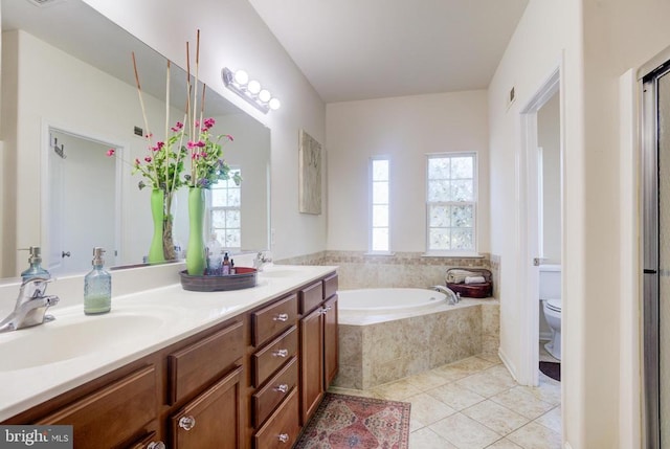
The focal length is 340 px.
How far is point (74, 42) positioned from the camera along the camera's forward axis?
1.13 meters

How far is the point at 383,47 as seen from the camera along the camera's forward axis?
2.77m

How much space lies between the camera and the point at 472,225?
3695mm

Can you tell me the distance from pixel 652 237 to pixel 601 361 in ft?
1.86

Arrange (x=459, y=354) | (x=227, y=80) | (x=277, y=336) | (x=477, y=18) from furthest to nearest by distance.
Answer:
(x=459, y=354) → (x=477, y=18) → (x=227, y=80) → (x=277, y=336)

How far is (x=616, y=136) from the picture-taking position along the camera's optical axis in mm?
1459

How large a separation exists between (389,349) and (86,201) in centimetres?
215

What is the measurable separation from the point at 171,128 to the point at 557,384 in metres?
3.00

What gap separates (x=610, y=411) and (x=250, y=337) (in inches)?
61.6

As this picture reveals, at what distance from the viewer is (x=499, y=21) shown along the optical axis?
2.45 meters

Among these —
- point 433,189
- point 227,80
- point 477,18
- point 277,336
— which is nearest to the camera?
point 277,336

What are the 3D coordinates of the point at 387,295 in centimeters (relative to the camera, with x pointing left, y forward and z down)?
(-57, 363, 77)

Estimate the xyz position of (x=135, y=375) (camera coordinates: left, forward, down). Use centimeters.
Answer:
(43, 72, 32)

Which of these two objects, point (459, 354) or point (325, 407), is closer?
point (325, 407)

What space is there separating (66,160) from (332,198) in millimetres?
3014

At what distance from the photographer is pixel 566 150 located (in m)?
1.62

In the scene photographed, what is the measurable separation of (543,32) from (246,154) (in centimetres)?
192

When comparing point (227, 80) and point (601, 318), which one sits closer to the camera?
point (601, 318)

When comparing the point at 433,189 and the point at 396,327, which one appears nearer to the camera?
the point at 396,327

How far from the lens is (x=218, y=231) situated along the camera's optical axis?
1937 mm

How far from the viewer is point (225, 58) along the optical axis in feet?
6.62

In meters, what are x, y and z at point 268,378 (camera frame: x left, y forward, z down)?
(0.26, 1.32, 0.60)

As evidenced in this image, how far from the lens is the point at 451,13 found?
235 centimetres
